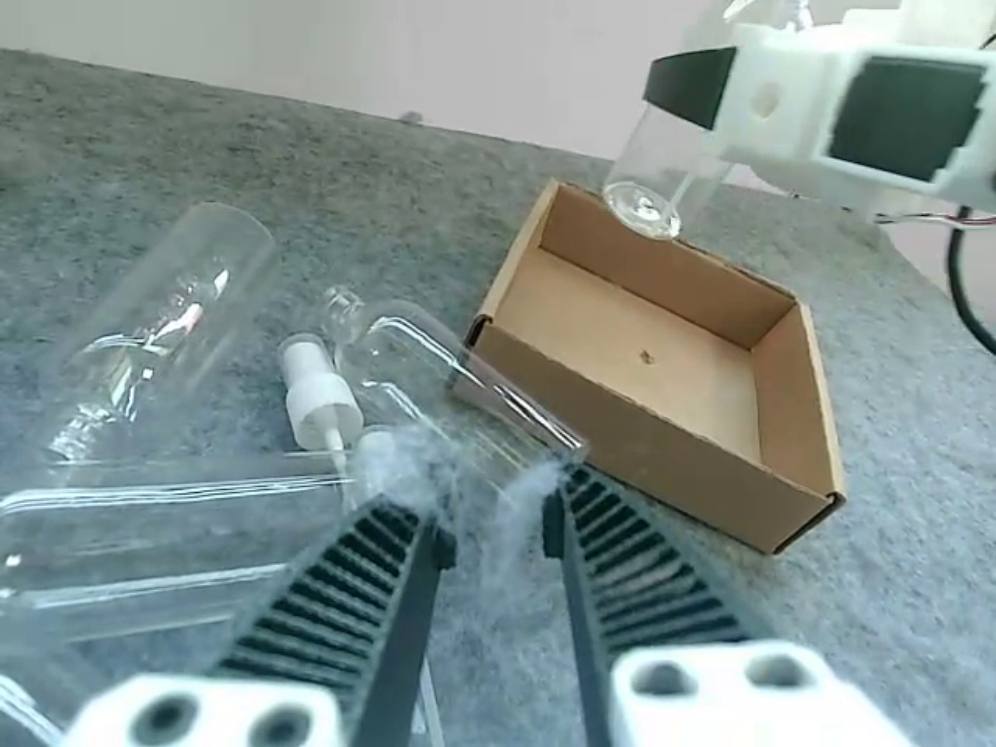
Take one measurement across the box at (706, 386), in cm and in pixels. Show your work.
True span ~ 15.3 cm
Endpoints: (493, 280), (838, 453)
Apparent span = sqrt((838 - 493)**2 + (453 - 280)**2) = 386 px
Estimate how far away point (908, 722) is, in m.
0.252
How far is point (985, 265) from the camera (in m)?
0.789
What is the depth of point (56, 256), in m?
0.263
